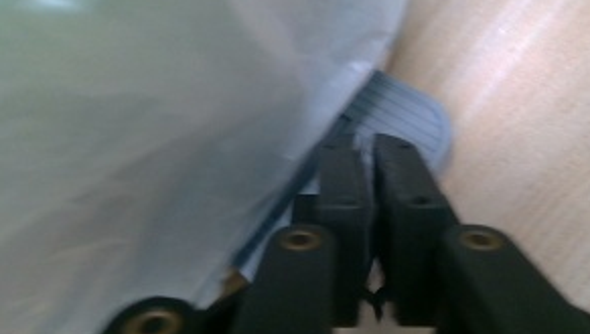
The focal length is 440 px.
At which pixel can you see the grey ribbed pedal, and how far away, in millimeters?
(410, 112), 102 mm
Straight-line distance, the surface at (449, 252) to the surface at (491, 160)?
66 mm
